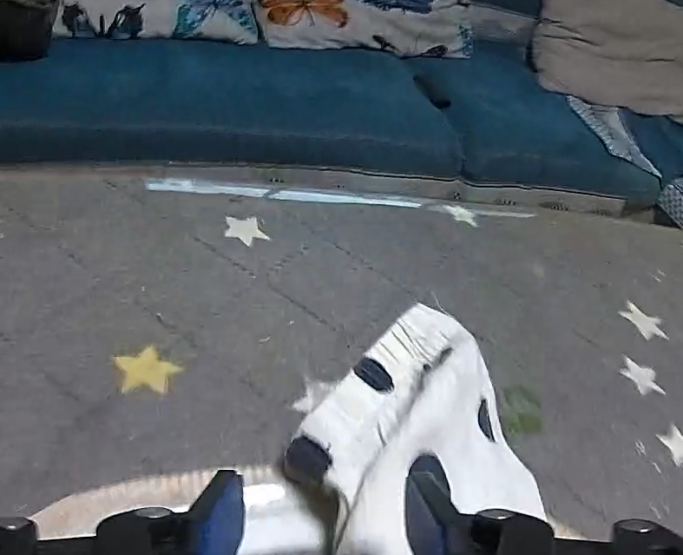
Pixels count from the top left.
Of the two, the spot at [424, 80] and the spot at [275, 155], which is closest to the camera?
spot at [275, 155]
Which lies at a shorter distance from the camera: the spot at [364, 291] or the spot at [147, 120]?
spot at [364, 291]
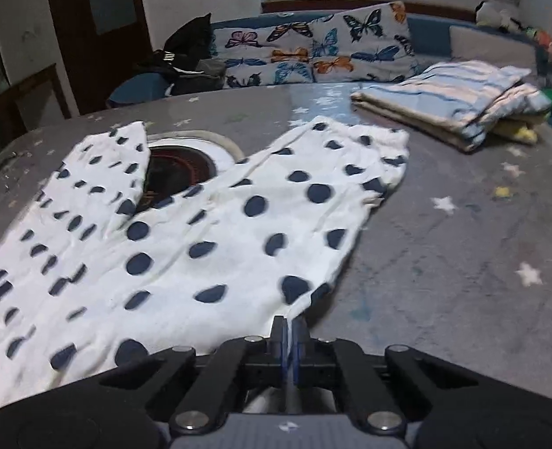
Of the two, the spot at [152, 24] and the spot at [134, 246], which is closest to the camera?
spot at [134, 246]
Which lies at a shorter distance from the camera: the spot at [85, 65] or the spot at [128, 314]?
spot at [128, 314]
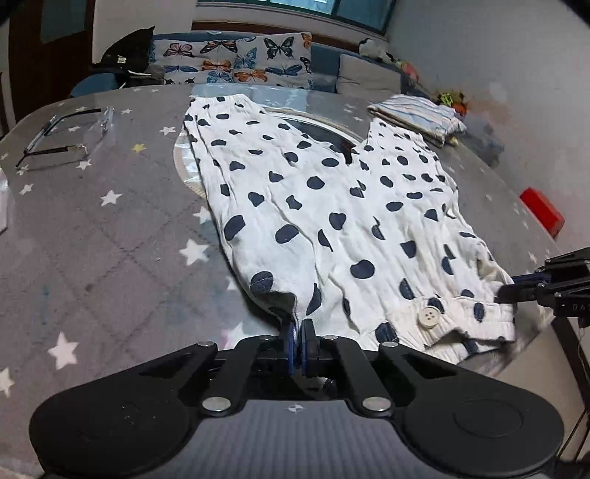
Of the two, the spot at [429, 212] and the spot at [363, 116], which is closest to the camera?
spot at [429, 212]
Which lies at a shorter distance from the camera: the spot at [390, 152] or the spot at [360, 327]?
spot at [360, 327]
